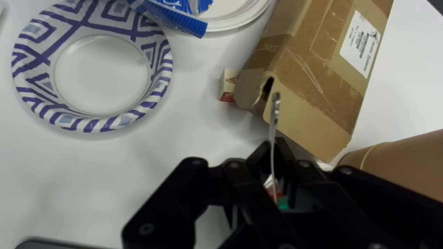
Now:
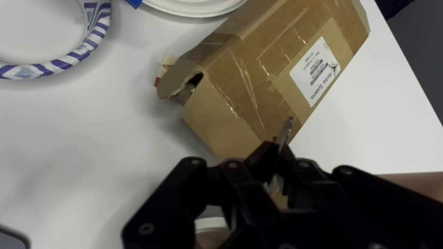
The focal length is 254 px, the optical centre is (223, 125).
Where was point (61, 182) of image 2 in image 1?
hidden
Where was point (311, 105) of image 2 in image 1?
[366, 76]
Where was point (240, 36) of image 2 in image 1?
[290, 34]
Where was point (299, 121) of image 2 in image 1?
[360, 94]
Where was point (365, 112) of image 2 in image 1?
[409, 68]
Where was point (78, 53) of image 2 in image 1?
[159, 91]
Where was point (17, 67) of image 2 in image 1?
[117, 117]
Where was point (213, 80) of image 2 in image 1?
[282, 80]
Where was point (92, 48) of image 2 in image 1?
[167, 83]
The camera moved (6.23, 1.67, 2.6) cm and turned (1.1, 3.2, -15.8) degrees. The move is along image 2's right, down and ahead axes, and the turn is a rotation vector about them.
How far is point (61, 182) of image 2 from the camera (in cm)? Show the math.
Same point in image 1: hidden, so can't triangulate
Depth ≈ 23.6 cm
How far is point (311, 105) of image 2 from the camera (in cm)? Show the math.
Same point in image 1: (366, 76)
Lens distortion: small
Without the rotation = (366, 76) rotated by (-1.1, -3.2, 15.8) degrees = (355, 120)
Shift in x = 355 − 311 = 44 px
Pixels from centre = 355 − 223 = 132 px
Depth = (focal length × move right − pixels from centre × move ahead) ÷ shift = (254 × 6.23 − 132 × 2.6) ÷ 44 = (1582.42 − 343.2) ÷ 44 = 1239.22 ÷ 44 = 28.2 cm
